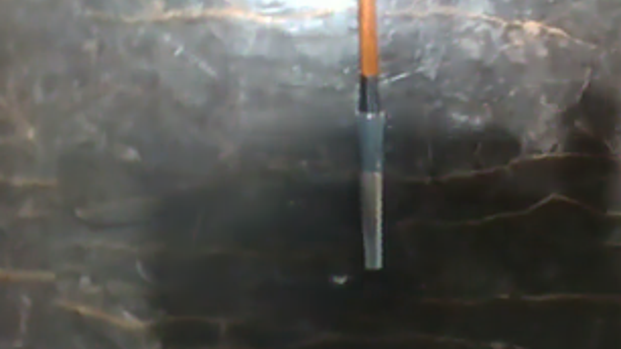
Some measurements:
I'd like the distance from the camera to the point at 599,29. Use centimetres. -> Depth: 39.3 centimetres.
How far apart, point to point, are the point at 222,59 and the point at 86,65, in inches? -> The distance is about 2.2 inches.
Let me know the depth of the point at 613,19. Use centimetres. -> Maybe 39.2 centimetres.
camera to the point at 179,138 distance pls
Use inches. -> 16.0 inches or so.
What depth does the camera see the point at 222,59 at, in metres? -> About 0.398 metres from the camera.
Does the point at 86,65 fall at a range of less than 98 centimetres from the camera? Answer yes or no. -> yes
